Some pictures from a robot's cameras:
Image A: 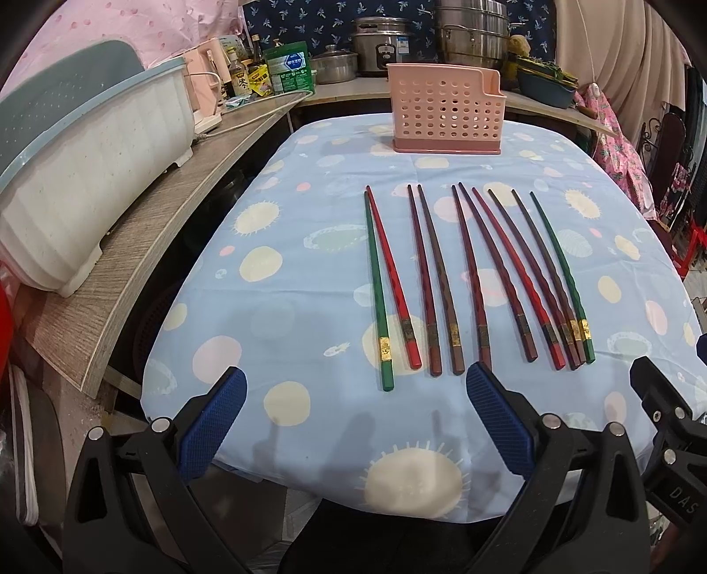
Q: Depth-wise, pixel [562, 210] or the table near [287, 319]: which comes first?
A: The table near [287, 319]
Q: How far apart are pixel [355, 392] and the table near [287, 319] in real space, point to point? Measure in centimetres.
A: Around 8.8 centimeters
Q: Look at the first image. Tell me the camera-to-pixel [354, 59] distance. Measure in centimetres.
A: Around 73.7 centimeters
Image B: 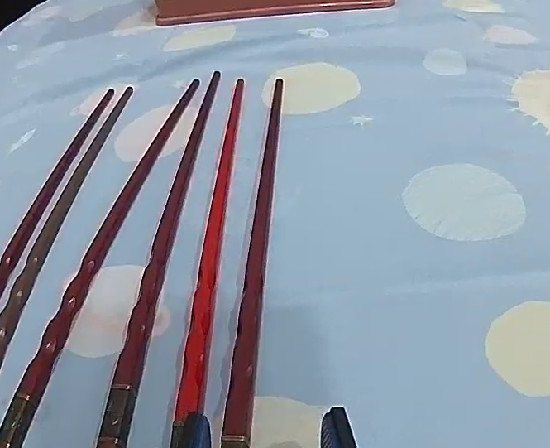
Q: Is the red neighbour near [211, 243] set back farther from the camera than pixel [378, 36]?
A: No
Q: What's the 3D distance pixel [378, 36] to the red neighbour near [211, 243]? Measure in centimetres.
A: Around 19.6 centimeters
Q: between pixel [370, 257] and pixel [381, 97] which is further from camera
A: Pixel [381, 97]
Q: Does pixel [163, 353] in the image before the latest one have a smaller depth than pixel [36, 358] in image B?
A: No
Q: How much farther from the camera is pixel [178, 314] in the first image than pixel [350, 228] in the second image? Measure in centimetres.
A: 5.1 centimeters
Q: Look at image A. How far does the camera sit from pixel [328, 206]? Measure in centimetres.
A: Around 32.0 centimeters
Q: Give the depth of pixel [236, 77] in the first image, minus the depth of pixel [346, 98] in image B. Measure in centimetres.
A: 46.6 centimeters
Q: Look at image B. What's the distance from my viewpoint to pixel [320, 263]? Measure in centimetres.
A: Around 18.2 centimeters
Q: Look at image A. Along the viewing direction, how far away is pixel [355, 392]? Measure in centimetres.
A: Around 17.9 centimeters
